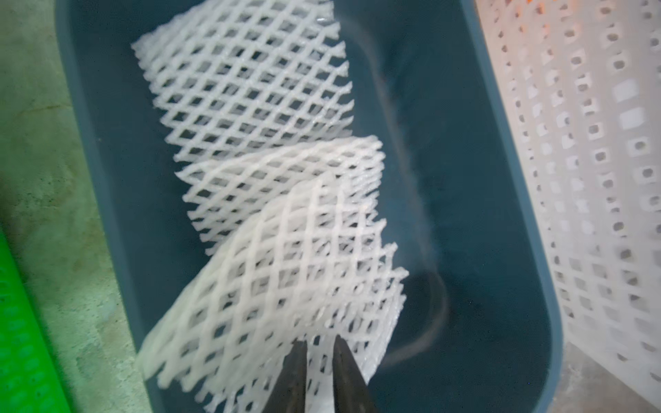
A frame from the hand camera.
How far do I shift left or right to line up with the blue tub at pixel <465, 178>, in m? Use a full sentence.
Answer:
The left/right gap between the gripper fingers and the blue tub at pixel <465, 178> measures 0.072 metres to the right.
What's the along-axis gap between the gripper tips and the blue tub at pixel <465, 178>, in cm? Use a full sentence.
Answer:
Counting only the direction the gripper points, the blue tub at pixel <465, 178> is ahead of the jaw tips by 4.9 centimetres.
